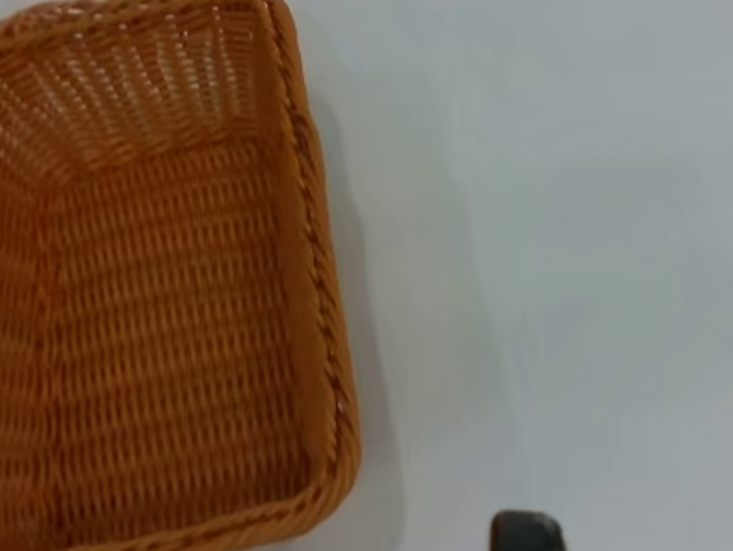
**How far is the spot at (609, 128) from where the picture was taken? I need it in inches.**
24.2

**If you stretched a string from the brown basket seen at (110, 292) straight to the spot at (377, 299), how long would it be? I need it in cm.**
14.1

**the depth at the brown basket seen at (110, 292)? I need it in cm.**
60.0

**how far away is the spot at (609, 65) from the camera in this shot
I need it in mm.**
635

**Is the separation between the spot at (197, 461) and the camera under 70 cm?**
yes

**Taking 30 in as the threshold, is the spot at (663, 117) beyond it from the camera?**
no

